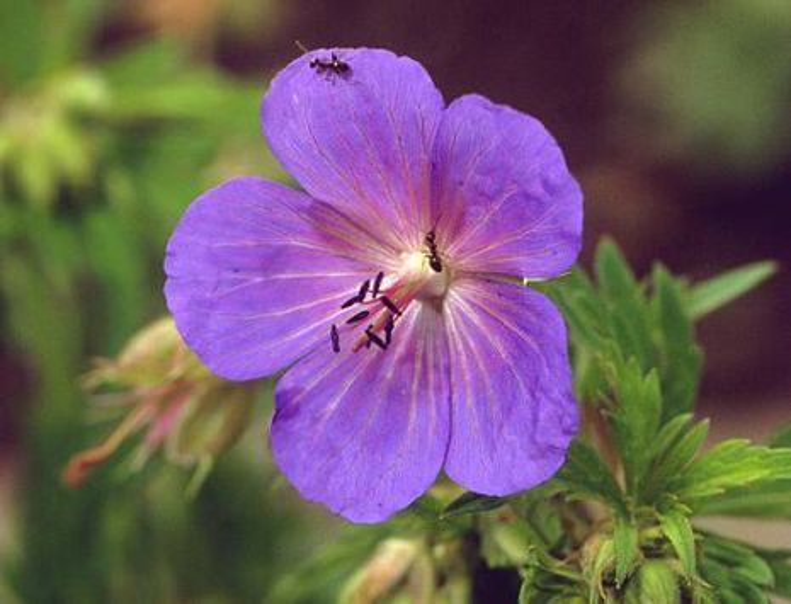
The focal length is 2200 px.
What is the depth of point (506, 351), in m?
0.191
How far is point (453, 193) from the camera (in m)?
0.192
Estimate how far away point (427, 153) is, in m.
0.191
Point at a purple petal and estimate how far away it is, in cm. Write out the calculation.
Pixel: (366, 421)
Endpoints: (308, 499), (439, 317)
Size in pixels = √((439 − 308)² + (499 − 317)²) = 224 px
Real size ≈ 2.0 cm
Distance = focal length × real size / size in pixels = 2200 × 2.0 / 224 = 19.6 cm
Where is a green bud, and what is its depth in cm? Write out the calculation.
Pixel: (165, 402)
Endpoints: (70, 460), (256, 392)
Size in pixels = √((256 − 70)² + (460 − 392)²) = 198 px
Real size ≈ 2.0 cm
Distance = focal length × real size / size in pixels = 2200 × 2.0 / 198 = 22.2 cm
